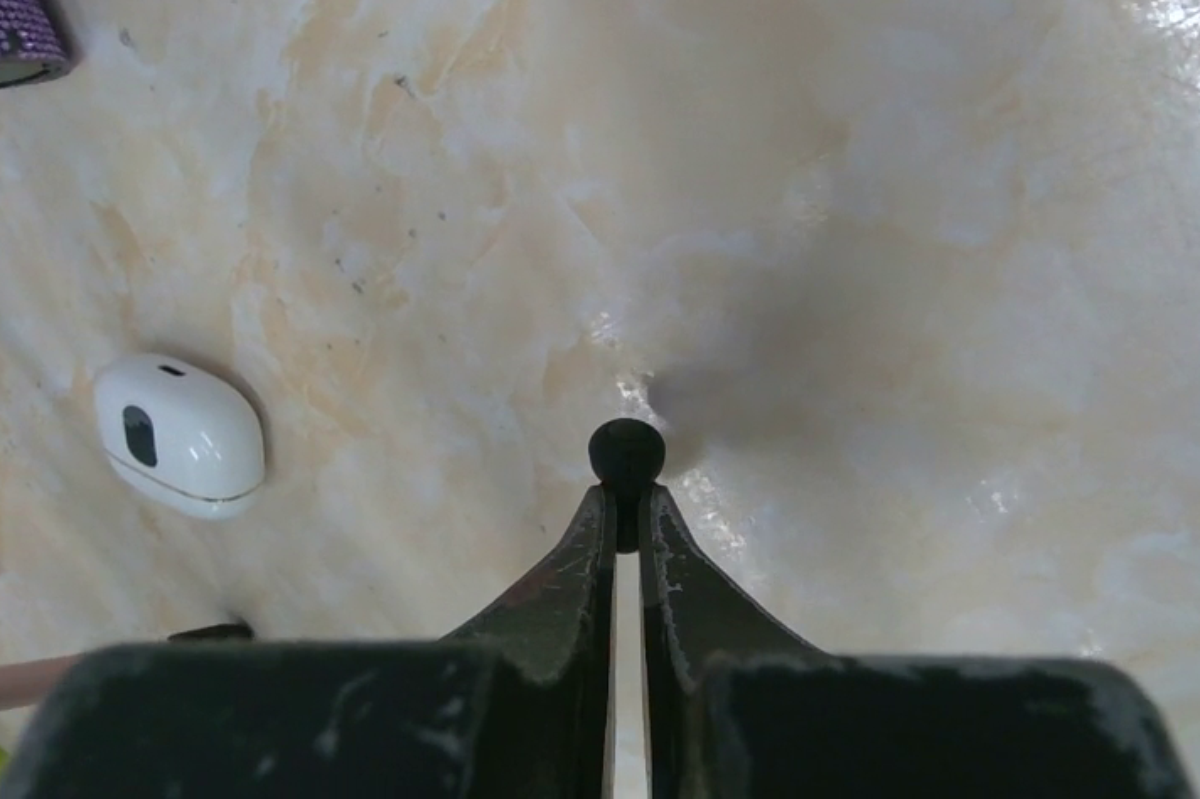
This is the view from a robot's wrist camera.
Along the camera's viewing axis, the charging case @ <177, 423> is 198 mm out.
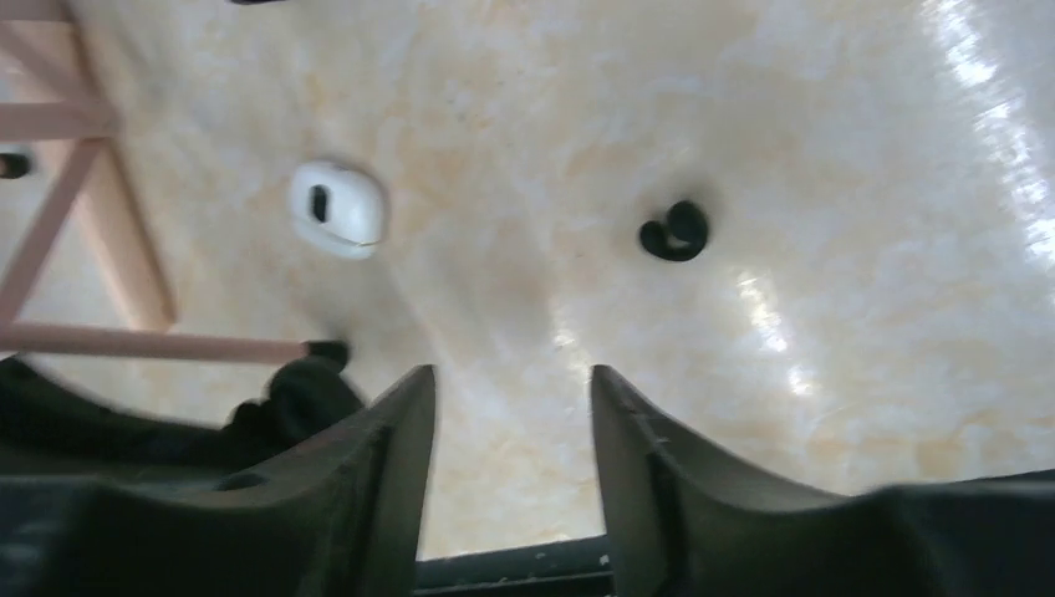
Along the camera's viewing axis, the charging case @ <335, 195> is 259 mm out.
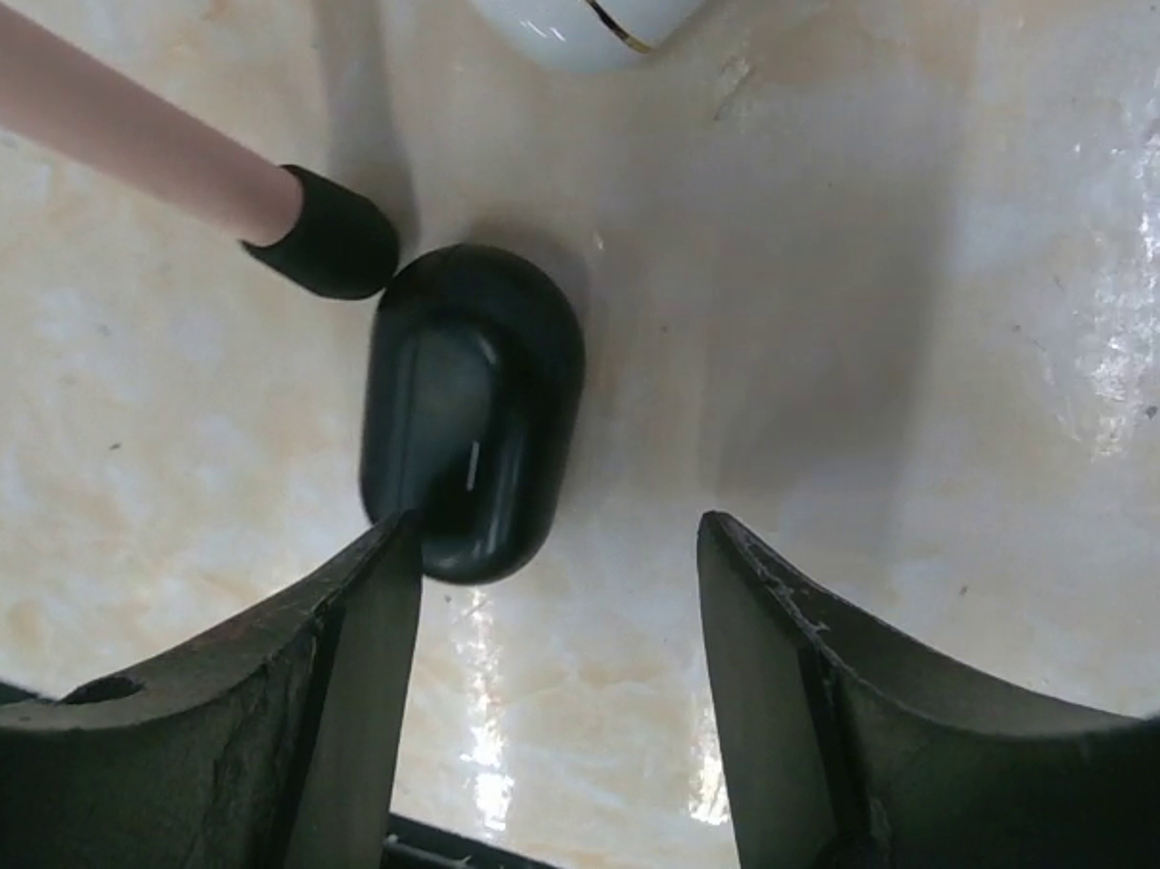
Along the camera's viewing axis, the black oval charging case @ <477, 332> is 136 mm out.
